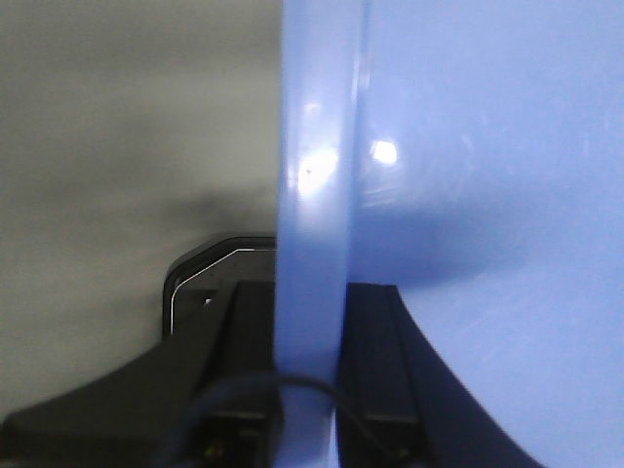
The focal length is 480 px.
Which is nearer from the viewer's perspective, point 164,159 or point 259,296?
point 259,296

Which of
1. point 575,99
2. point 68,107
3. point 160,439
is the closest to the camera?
point 160,439

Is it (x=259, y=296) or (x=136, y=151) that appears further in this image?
(x=136, y=151)

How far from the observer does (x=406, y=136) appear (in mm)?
128

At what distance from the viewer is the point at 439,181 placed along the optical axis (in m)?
0.134

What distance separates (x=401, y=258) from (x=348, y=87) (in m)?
0.072

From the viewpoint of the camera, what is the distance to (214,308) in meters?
0.098

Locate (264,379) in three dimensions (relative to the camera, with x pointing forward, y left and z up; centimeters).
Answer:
(7.8, 0.6, -2.7)

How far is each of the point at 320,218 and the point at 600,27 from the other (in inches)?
4.02

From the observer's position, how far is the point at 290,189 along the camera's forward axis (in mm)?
80

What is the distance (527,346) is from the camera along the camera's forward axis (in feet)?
0.496

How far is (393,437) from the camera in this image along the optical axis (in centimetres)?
7.0

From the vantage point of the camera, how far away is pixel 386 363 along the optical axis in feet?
0.286

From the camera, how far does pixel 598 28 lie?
12.8 cm

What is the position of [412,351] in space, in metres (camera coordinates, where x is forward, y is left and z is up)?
(0.091, -0.021, -0.026)

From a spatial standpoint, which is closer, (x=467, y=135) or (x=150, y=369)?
(x=150, y=369)

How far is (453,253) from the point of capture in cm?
14.1

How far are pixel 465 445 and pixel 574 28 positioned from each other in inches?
4.41

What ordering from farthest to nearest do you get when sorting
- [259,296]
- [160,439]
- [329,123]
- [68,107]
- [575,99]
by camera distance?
[68,107], [575,99], [259,296], [329,123], [160,439]

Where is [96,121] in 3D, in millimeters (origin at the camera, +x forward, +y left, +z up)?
(918, 387, 173)

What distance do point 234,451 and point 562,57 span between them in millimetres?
124

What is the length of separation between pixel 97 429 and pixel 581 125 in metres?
0.137
